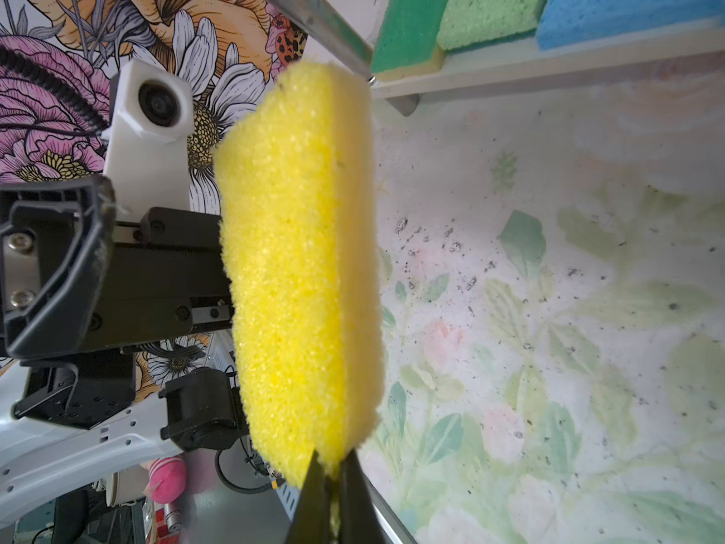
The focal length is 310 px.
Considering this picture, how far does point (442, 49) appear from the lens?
0.818 ft

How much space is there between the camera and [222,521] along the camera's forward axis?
497 millimetres

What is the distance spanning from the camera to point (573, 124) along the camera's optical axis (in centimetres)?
24.8

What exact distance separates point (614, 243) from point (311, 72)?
0.752ft

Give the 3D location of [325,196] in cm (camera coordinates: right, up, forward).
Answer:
(-1.0, 1.7, 7.6)

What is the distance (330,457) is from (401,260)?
0.876ft

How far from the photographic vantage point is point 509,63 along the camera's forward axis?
22.0 cm

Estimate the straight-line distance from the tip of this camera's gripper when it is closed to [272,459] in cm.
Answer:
1.9

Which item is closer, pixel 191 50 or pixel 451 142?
pixel 451 142

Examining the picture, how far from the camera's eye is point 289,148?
8.1 centimetres

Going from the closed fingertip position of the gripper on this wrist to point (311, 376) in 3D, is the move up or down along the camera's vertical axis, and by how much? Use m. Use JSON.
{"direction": "up", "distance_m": 0.029}

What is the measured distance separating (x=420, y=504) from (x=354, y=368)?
0.267 m

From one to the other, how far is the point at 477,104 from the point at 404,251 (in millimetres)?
144

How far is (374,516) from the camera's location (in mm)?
63

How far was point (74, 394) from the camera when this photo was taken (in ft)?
0.639

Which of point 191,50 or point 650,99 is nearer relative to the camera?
point 650,99

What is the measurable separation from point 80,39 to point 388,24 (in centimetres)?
45.5

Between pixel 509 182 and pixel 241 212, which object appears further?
pixel 509 182

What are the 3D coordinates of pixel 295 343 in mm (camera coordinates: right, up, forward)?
(-19, -19, 83)

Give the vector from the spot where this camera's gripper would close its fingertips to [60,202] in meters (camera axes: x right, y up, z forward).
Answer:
(-0.090, 0.077, 0.002)

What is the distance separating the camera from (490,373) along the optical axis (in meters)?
0.254

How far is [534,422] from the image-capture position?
0.228m

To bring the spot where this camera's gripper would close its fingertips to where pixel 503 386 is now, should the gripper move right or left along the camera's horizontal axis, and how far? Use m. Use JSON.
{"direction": "right", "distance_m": 0.119}

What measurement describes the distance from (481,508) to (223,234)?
0.269m

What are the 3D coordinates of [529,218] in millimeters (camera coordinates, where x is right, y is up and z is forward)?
(130, 38, 256)

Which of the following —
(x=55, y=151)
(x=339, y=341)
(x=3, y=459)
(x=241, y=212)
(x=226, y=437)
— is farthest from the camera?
(x=55, y=151)

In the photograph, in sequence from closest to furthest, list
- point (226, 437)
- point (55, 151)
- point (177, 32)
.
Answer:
point (226, 437)
point (55, 151)
point (177, 32)
